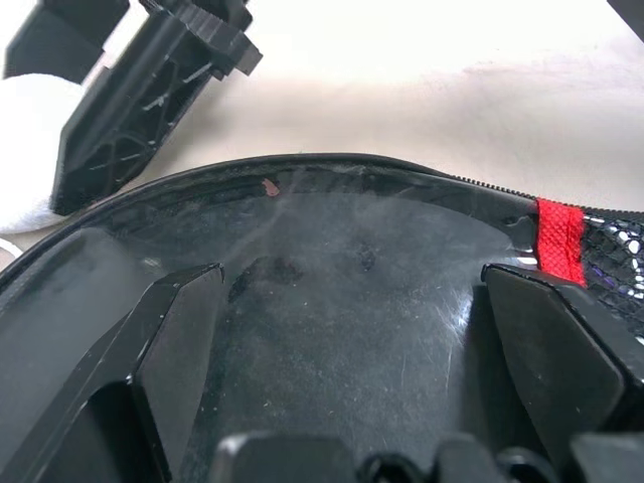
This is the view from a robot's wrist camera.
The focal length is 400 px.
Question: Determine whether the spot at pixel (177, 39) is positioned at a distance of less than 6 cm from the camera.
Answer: Nope

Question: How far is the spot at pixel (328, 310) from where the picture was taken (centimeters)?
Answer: 10.3 cm

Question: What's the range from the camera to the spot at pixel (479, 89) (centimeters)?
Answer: 18.5 cm

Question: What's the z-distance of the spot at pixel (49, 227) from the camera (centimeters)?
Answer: 13.9 cm

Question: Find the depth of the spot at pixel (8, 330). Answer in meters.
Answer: 0.100 m

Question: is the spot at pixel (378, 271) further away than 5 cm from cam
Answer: Yep

